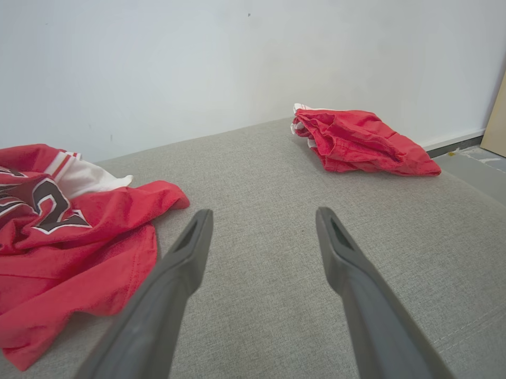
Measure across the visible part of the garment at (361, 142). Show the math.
True span ≈ 16.6 cm
Opposite edges: (299, 136), (422, 149)
Span in pixels = sqrt((422 - 299)^2 + (149 - 136)^2) = 124 px
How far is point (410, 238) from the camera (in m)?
0.245
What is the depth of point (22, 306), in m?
0.176
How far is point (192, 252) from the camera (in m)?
0.084
